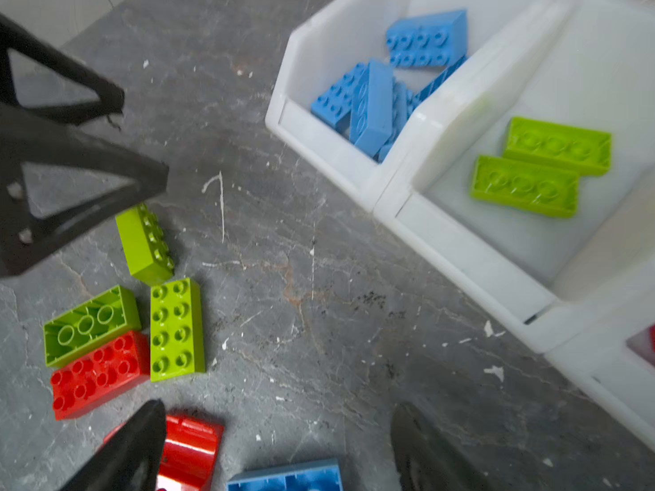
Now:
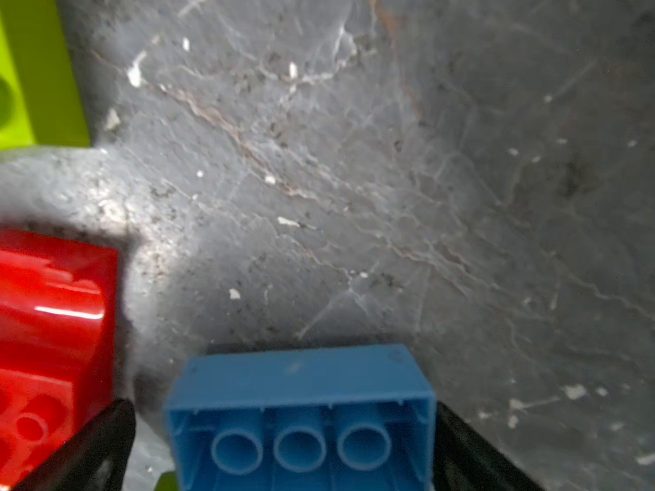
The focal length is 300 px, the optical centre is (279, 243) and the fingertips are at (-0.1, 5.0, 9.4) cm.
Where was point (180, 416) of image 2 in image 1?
[233, 489]
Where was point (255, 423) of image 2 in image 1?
out of view
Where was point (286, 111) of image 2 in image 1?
[276, 353]
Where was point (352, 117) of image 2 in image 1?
[300, 353]
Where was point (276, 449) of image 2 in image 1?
out of view
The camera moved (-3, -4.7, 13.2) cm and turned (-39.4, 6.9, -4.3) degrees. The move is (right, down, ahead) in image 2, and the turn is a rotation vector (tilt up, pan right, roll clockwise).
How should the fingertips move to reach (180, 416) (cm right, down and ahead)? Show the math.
Same point in image 1: (233, 489)
Lens distortion: small
Without the rotation = (233, 489) rotated by (39.4, -6.9, 4.3) degrees = (201, 241)
Disparity in y = 241 - 416 = -175 px
Pixels from centre = 241 - 243 = -2 px
Depth = (focal length * move down - pixels from centre * move ahead) / disparity = (300 * (-4.7) - (-2) * 13.2) / (-175) = (-1410 - (-26.4)) / (-175) = -1383.6 / (-175) = 7.9 cm
Right of the camera ≈ -2.6 cm
Down from the camera ≈ 4.3 cm
Offset = (right, down, depth) - fingertips = (-2.6, 4.3, 7.9) - (-0.1, 5.0, 9.4) = (-2.5, -0.7, -1.5) cm
If I closed now, would that point be between the fingertips? maybe
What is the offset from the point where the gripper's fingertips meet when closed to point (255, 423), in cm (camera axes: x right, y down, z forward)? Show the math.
Same point in image 1: out of view, so can't triangulate
Estimated depth ≈ 7.7 cm
Right of the camera ≈ -0.6 cm
Down from the camera ≈ 4.4 cm
Offset = (right, down, depth) - fingertips = (-0.6, 4.4, 7.7) - (-0.1, 5.0, 9.4) = (-0.5, -0.6, -1.7) cm
If I closed now, would that point be between the fingertips? maybe
